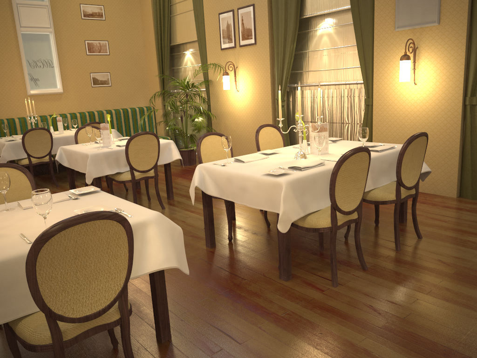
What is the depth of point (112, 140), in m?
5.477
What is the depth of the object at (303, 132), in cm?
372.5
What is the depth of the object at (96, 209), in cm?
227.0
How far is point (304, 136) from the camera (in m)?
4.047
